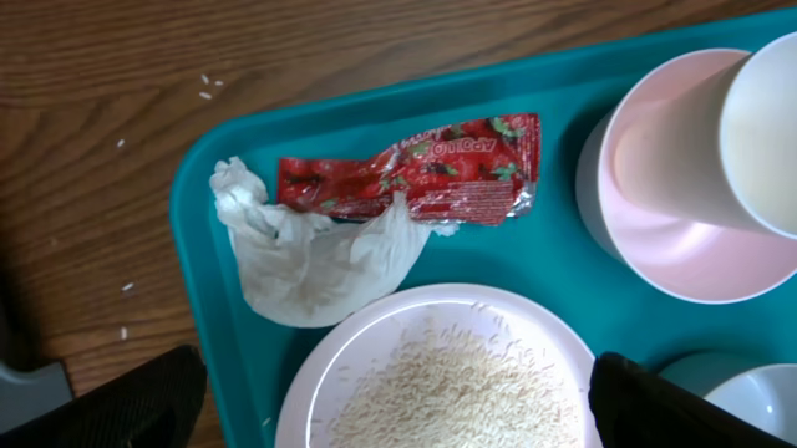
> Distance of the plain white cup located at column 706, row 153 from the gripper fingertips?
~14.0 cm
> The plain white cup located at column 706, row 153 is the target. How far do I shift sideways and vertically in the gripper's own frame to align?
right: 11.5 cm, up: 3.0 cm
